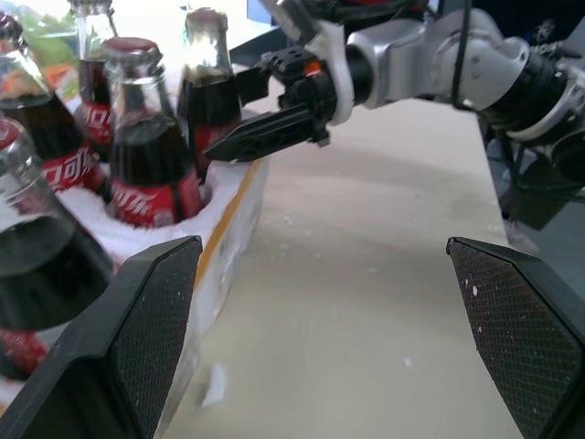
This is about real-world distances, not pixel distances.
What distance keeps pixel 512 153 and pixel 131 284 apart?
1.206 feet

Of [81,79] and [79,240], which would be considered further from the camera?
[81,79]

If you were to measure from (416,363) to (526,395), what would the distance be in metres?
0.21

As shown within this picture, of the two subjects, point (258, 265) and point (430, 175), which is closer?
point (258, 265)

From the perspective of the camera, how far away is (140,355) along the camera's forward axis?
0.213 ft

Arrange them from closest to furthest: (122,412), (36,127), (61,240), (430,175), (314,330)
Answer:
(122,412)
(61,240)
(36,127)
(314,330)
(430,175)

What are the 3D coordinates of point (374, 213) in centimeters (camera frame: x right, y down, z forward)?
(8.7, -0.7, 38.4)

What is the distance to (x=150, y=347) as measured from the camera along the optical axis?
6.9 centimetres

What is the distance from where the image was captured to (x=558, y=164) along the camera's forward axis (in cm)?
29.8

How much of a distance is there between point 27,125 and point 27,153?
103 millimetres

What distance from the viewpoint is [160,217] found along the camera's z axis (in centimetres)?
21.0

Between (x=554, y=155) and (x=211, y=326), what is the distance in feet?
1.01

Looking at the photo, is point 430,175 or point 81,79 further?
point 430,175

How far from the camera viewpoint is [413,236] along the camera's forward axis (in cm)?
36.2

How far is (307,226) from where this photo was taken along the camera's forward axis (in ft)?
1.18

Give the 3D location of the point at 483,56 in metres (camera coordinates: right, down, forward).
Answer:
(0.138, -0.118, 0.256)

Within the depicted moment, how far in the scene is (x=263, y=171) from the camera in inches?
12.26

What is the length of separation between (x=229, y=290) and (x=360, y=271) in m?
0.12

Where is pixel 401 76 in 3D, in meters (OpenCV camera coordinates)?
(0.082, -0.108, 0.269)

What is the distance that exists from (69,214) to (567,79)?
34.0 cm

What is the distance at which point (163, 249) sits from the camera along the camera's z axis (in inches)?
3.34

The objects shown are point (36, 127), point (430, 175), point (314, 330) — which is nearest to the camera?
point (36, 127)

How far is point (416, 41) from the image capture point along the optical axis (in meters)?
0.26
